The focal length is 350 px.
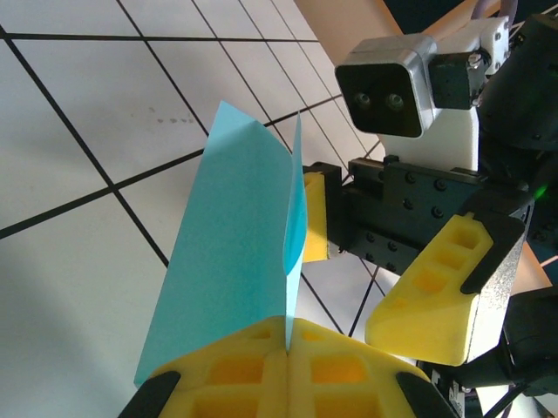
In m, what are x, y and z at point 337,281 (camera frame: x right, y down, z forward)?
(0.057, 0.067, 0.325)

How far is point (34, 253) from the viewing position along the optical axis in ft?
0.510

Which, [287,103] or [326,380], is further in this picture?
[287,103]

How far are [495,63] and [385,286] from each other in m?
0.284

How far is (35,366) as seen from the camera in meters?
0.139

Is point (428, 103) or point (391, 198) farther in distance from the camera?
point (391, 198)

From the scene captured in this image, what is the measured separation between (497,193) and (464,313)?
6.4cm

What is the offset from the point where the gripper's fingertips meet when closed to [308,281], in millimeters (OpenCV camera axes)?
(25, 26, 199)

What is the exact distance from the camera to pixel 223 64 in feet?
1.102

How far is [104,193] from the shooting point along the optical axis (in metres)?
0.192

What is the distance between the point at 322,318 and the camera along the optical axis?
28.6 cm

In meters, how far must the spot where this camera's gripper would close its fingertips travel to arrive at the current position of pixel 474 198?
0.111

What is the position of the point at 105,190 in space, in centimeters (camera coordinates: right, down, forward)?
(-9.7, -1.2, 19.3)

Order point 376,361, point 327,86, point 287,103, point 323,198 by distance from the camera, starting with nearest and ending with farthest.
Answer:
1. point 376,361
2. point 323,198
3. point 287,103
4. point 327,86

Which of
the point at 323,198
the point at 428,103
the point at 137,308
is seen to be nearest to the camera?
the point at 428,103

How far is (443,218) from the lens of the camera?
0.177 m

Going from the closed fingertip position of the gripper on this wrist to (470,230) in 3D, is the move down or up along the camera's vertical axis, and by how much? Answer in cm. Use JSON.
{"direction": "up", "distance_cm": 2.6}

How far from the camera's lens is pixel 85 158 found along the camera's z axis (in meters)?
0.192

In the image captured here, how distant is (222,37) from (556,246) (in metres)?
0.340

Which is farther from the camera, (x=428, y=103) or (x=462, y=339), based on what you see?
(x=428, y=103)

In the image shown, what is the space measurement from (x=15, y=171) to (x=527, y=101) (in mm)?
266

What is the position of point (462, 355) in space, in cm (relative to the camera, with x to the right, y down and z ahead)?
(6.7, 5.3, 12.4)

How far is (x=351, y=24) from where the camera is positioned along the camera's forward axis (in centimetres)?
60.1

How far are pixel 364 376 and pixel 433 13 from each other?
642 millimetres

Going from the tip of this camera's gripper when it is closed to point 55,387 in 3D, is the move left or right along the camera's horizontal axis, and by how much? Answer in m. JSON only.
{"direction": "left", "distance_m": 0.093}

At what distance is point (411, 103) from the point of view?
0.150 meters

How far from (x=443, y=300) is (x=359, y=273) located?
24.5cm
